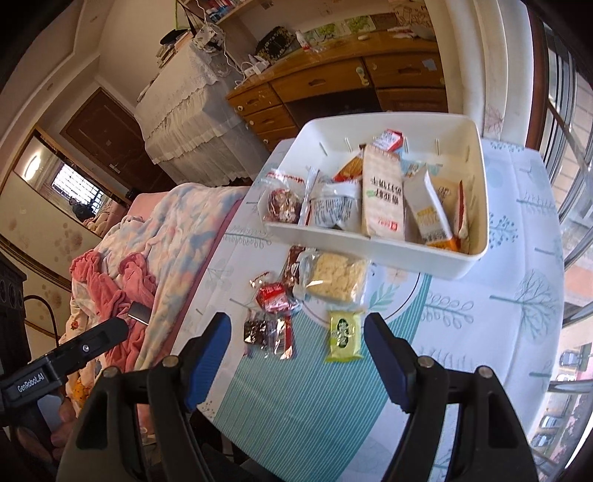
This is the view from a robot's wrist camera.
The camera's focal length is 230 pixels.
(1) Is pixel x=444, y=144 out past 7.7 inches from the camera?
Solution: yes
(2) How far is pixel x=242, y=189 to pixel x=407, y=319 in inches? Use a full sentence.
Solution: The Euclidean distance from pixel x=242, y=189 to pixel x=407, y=319 measures 27.1 inches.
(3) Nearer to camera: pixel x=403, y=115, or pixel x=160, y=161? Use a full sentence.
Solution: Weighing pixel x=403, y=115 against pixel x=160, y=161 for camera distance, the nearer is pixel x=403, y=115.
